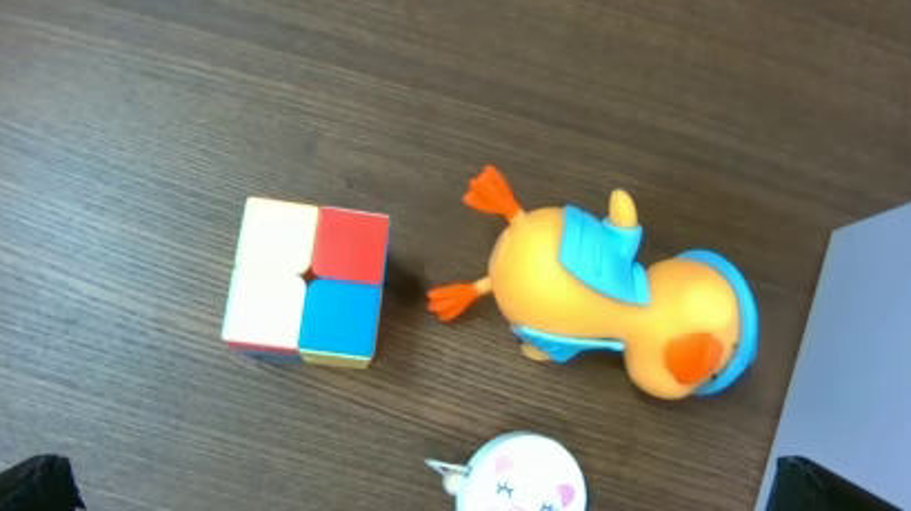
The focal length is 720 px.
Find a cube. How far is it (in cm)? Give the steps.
Position in the image: (343, 303)
Opposite edges: (334, 364), (345, 283)
Span in the image = √((345 − 334)² + (364 − 283)²) = 82 px
Actual span ≈ 2.7 cm
Distance from the camera = focal length × actual span / span in the image = 720 × 2.7 / 82 = 23.7 cm
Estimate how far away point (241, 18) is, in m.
0.315
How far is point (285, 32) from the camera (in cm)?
31.6
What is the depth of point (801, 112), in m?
0.337
